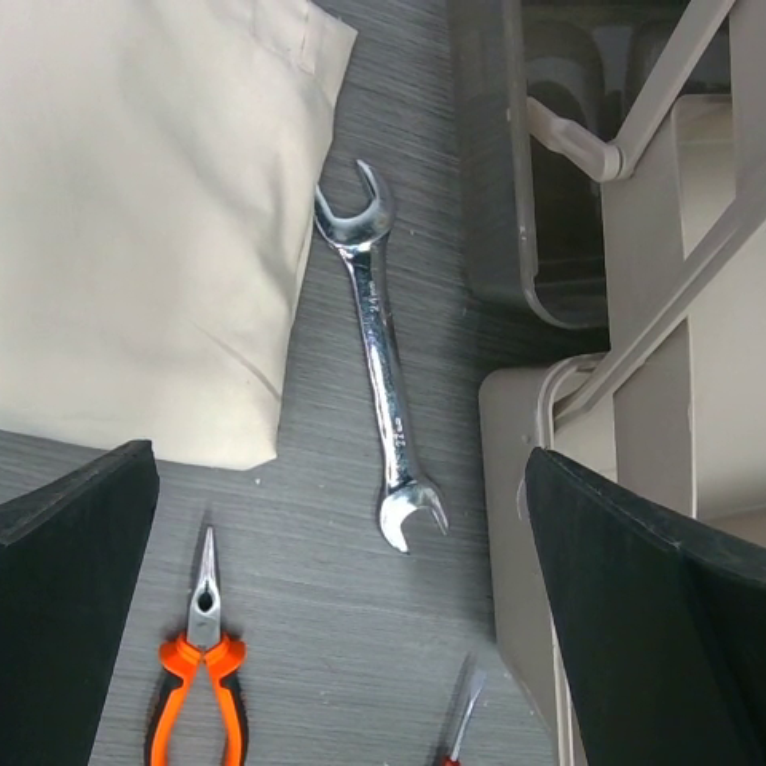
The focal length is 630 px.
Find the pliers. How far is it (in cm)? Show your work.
Pixel: (206, 645)
Edges: (161, 646), (244, 646)
Size in pixels = 244 - 161 = 83 px
Physical size: about 4.5 cm
Depth = focal length * physical size / size in pixels = 630 * 4.5 / 83 = 34.2 cm
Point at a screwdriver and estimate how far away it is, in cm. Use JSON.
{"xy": [479, 677], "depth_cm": 39.7}
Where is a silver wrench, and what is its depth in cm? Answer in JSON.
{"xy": [358, 238], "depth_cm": 34.9}
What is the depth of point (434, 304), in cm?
36.7
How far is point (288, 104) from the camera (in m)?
0.313
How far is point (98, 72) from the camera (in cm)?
27.8
